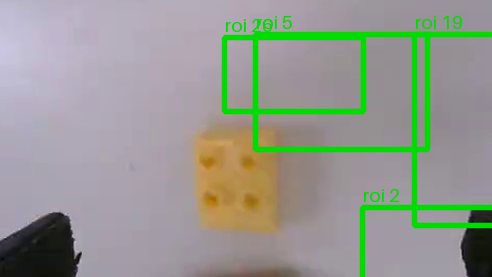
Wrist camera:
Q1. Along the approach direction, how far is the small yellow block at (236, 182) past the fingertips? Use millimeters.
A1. 64 millimetres

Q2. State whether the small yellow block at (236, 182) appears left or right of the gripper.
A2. left

